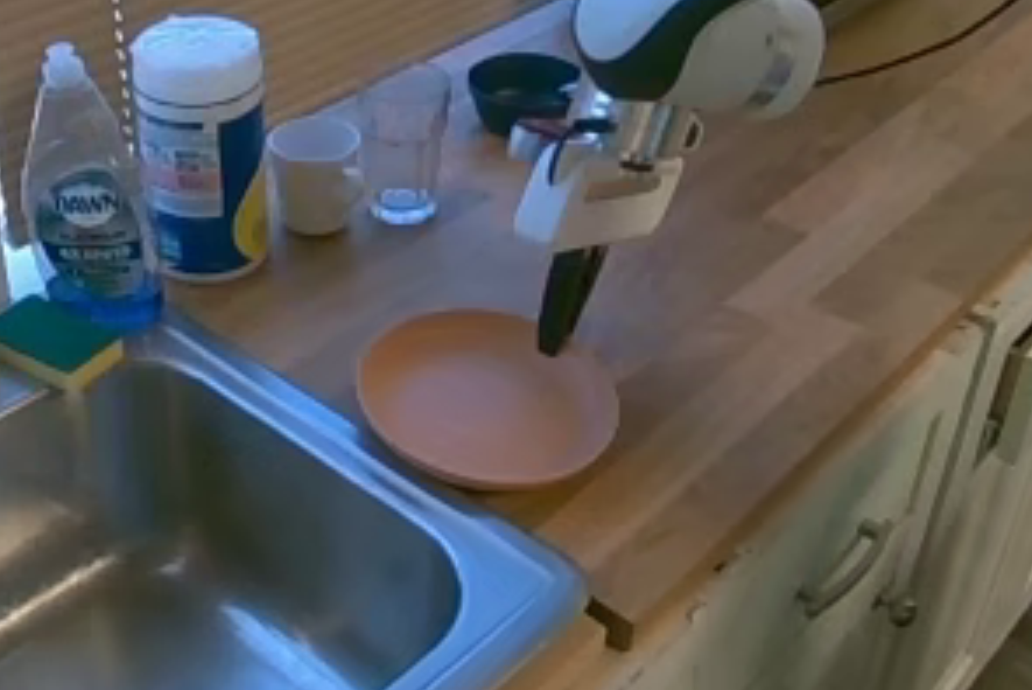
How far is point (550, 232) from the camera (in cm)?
99.3
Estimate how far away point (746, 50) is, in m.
0.908
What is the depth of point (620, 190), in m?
1.065
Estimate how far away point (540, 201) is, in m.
0.997
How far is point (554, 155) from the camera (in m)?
0.985
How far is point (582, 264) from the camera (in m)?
1.070
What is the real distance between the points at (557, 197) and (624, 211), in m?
0.111
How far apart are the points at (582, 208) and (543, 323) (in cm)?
12.6
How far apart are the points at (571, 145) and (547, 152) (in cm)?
1.8
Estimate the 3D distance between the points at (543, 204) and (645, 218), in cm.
15.9
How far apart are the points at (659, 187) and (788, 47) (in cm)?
22.0
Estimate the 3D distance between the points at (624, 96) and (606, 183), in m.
0.140
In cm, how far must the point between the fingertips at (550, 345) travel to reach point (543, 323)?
2.1
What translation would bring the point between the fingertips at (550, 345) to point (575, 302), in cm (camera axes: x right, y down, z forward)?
1.5, -3.5, -2.2
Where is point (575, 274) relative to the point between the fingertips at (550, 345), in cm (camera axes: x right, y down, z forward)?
1.2, -5.7, -3.8
